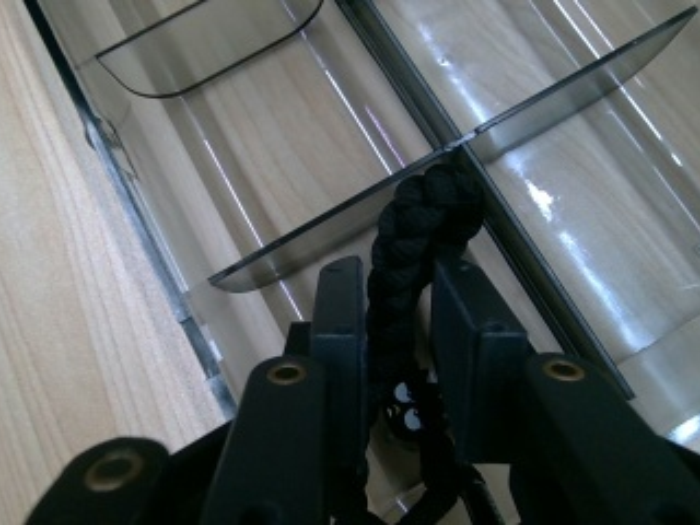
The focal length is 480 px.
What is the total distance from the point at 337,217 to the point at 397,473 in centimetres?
6.2

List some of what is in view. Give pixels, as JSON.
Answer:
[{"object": "black braided cord", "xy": [432, 215]}, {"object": "clear divider", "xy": [572, 88]}]

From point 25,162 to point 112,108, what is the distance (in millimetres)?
29

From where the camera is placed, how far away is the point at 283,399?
62 mm

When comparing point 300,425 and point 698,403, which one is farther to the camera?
point 698,403

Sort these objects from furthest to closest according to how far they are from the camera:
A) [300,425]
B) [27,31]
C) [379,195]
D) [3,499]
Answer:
[27,31] → [3,499] → [379,195] → [300,425]

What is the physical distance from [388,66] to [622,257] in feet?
0.26

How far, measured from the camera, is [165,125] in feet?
0.44

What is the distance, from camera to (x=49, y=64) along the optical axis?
0.14 m

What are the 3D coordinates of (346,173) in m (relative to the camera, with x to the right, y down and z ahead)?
(-0.001, -0.024, 0.128)

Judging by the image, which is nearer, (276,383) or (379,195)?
(276,383)

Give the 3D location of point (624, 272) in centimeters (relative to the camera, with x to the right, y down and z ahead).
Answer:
(6.9, 0.2, 11.8)

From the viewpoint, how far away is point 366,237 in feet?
0.39

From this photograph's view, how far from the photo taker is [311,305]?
4.80 inches

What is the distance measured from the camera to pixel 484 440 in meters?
0.07

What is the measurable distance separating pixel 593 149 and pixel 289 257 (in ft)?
0.28

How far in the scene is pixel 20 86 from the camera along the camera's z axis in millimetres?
139

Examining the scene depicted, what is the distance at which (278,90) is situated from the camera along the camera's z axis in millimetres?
133
